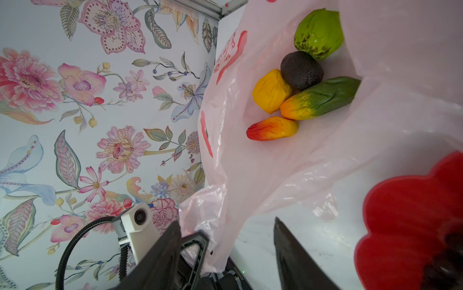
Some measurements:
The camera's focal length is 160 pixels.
Query: Distance of the red flower-shaped dish from the lens?
(a) 11.3 cm (b) 4.2 cm (c) 6.9 cm (d) 18.6 cm
Result: (d) 18.6 cm
Query: Range to the yellow-to-red mango at [274, 128]?
(a) 32.2 cm (b) 17.8 cm
Result: (a) 32.2 cm
Query: How long is the yellow-to-red mango at [274, 128] at its longest point?
(a) 17.2 cm (b) 25.3 cm (c) 11.7 cm (d) 37.2 cm
Result: (c) 11.7 cm
